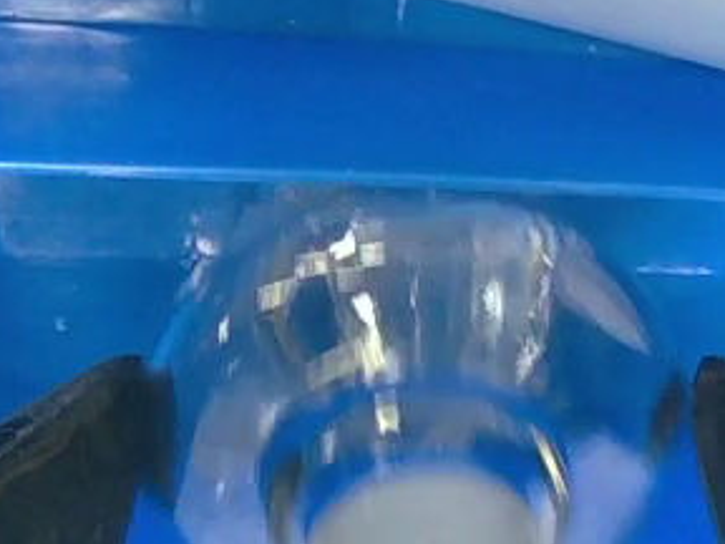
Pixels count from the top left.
[request] Determine the distance from the spot at [139, 512] to the spot at [86, 431].
[a] 6cm
[b] 8cm
[reply] a
[request] What depth would a depth sensor at the camera report for the spot at [139, 512]?
[a] 18cm
[b] 10cm
[reply] a
[request] Does the camera see the spot at [104, 303] from a shorter distance than the spot at [436, 469]?
[a] Yes
[b] No
[reply] b
[request] Depth order question: does the spot at [144, 54] come after the spot at [582, 215] going away from the camera?
[a] No
[b] Yes
[reply] a
[request] Compare the depth of the spot at [313, 1] and the spot at [86, 431]; which is closer to the camera?
[a] the spot at [313, 1]
[b] the spot at [86, 431]
[reply] b
